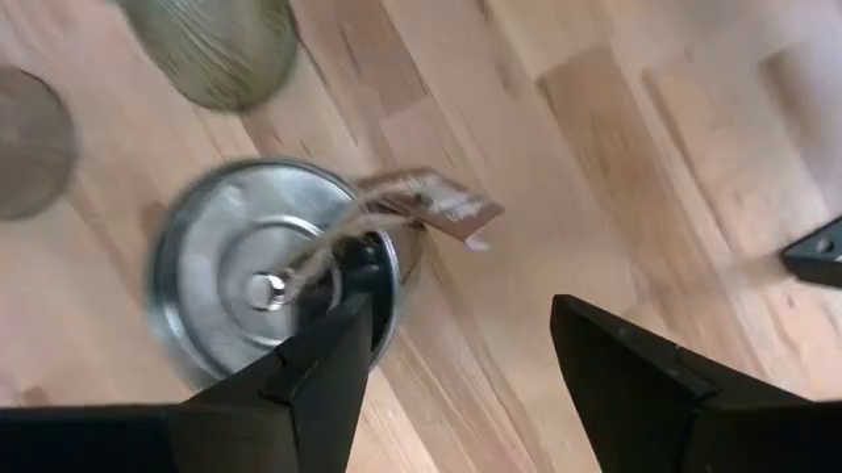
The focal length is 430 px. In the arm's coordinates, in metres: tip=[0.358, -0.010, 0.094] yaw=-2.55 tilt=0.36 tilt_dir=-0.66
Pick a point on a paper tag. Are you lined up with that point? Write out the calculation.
Paper tag: at (449, 208)
Where the gripper would land: (476, 272)
Offset right in the picture ~ -0.007 m
Offset up in the picture ~ 0.027 m
Picture right, in the arm's axes = (cos(yaw), sin(yaw)) = (cos(-2.55), sin(-2.55)) = (-0.830, -0.558)
Picture up, in the arm's axes = (-sin(yaw), cos(yaw)) = (0.558, -0.830)
Move = offset right * picture right + offset up * picture up = -0.007 * (-0.830, -0.558) + 0.027 * (0.558, -0.830) = (0.021, -0.019) m
New position = tip + move = (0.358, -0.010) + (0.021, -0.019) = (0.379, -0.029) m
Length of the move = sqrt(0.021**2 + (-0.019)**2) = 0.028 m
Lined up (within 0.02 m)? 0.028 >= 0.02, so no
